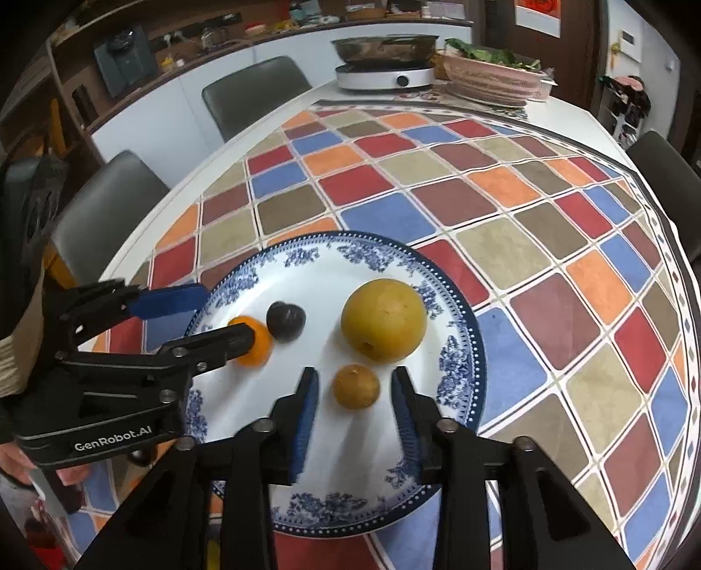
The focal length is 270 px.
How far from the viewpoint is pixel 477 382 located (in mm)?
139

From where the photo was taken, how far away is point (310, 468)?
0.136 meters

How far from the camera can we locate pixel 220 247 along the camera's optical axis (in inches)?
10.13

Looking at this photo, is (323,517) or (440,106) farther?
(440,106)

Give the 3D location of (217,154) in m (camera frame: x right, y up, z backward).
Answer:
(-0.264, 0.283, -0.415)

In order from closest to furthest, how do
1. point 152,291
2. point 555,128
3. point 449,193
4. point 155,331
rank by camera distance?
point 152,291 < point 155,331 < point 449,193 < point 555,128

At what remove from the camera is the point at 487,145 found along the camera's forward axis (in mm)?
302

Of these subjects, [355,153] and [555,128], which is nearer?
[355,153]

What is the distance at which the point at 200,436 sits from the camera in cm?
14.5

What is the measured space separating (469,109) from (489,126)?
0.098 meters

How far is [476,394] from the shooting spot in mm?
136

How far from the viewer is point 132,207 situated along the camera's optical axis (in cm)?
53.3

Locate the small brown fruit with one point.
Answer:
(356,386)

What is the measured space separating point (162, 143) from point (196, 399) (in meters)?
0.973

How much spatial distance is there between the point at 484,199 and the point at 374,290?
7.19 inches

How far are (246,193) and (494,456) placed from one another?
13.96 inches

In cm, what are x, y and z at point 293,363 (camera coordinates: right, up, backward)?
(-4.0, -4.1, -17.5)

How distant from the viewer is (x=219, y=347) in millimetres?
118
